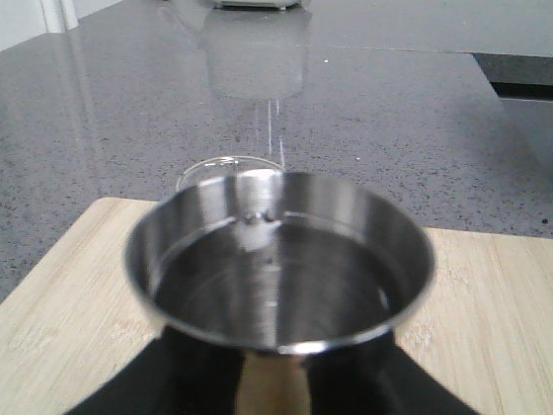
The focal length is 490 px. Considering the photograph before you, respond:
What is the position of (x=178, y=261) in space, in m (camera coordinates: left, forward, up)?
(0.021, 0.103, -0.011)

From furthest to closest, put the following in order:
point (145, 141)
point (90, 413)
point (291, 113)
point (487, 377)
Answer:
point (291, 113) → point (145, 141) → point (487, 377) → point (90, 413)

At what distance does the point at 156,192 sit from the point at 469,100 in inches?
13.67

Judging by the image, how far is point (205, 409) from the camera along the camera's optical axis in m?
0.08

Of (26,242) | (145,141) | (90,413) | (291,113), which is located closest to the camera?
(90,413)

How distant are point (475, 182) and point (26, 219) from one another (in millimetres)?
316

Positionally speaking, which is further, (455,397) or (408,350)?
(408,350)

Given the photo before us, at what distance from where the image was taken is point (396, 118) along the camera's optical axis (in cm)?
47.2

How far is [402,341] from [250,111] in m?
0.32

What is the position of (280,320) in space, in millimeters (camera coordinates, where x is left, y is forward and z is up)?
(-1, 115, -26)

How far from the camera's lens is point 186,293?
10.6 cm

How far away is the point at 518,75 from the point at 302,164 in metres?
0.45

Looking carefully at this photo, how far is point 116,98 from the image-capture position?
510 mm

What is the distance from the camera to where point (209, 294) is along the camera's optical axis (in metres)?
0.11

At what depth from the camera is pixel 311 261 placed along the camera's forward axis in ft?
0.36

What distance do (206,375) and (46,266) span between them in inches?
8.24

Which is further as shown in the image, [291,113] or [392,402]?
[291,113]

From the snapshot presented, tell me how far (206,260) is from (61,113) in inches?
16.89

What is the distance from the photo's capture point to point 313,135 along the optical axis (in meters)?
0.43

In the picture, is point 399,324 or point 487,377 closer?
point 399,324

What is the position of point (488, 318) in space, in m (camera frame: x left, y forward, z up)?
(-0.096, 0.225, -0.050)

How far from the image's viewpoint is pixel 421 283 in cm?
8.7

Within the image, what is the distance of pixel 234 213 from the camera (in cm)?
11.0
